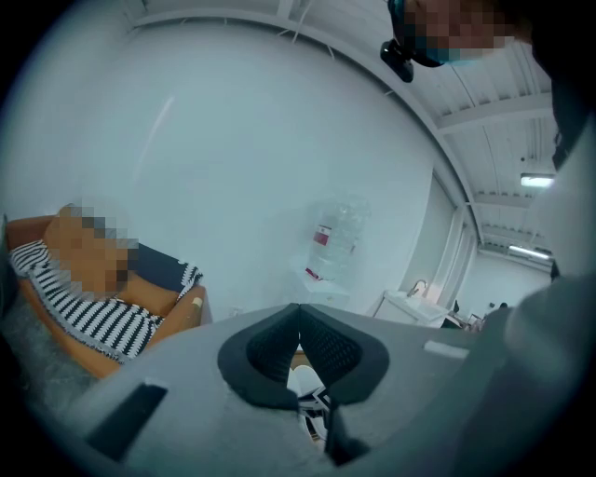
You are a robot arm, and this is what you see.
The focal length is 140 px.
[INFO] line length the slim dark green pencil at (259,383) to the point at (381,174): Can't see any slim dark green pencil.
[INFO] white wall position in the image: (234,158)
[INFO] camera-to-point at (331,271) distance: 77.2 cm.
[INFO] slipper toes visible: NO.
